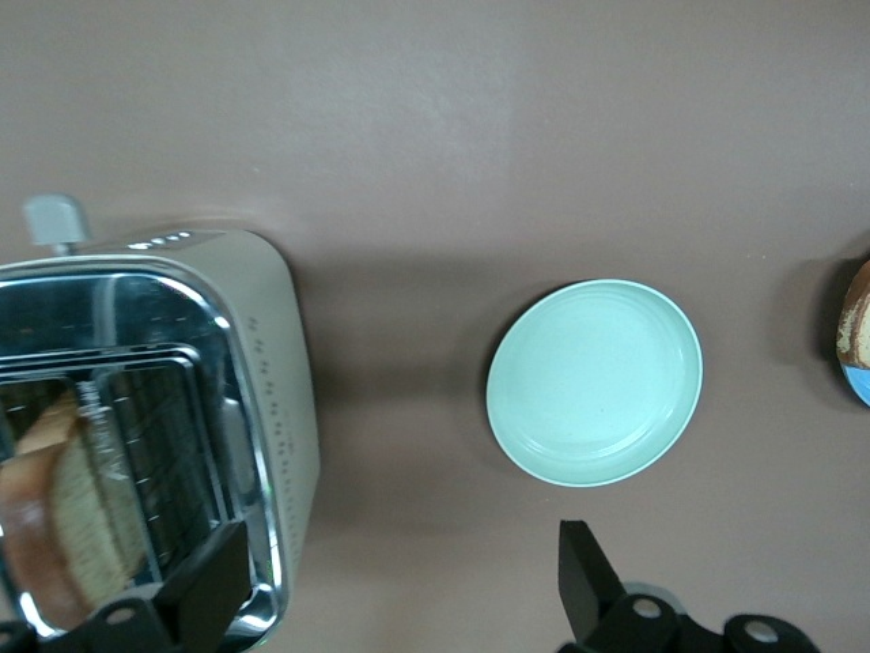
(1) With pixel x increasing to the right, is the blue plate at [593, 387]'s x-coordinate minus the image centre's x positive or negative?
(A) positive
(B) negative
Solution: A
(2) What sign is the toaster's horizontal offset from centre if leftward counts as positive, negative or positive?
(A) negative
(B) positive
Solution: B
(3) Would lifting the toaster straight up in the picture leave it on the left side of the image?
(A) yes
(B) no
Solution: A
